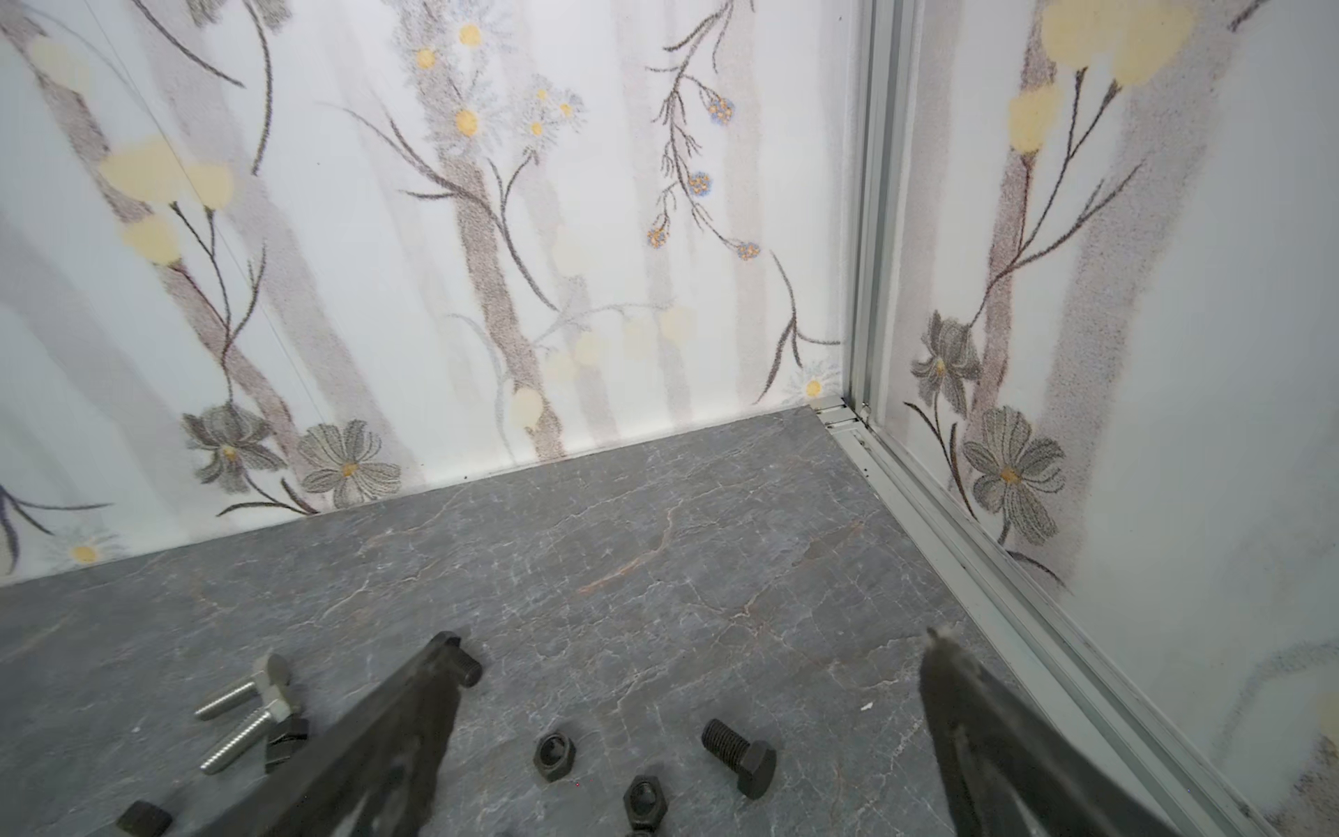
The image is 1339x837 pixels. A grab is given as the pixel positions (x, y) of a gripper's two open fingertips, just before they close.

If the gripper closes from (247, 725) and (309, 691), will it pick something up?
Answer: Yes

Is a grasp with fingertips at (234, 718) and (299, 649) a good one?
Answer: Yes

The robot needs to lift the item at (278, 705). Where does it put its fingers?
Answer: [[242, 716], [296, 649]]

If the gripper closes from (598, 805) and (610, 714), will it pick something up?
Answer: No

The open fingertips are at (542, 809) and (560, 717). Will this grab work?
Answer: Yes

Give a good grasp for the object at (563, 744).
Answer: [[524, 790], [589, 729]]

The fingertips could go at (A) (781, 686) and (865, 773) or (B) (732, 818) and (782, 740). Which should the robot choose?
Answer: B

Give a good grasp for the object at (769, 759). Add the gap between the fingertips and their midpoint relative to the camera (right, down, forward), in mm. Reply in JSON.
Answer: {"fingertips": [[718, 811], [750, 723]], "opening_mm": 45, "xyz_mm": [27, 192, 267]}

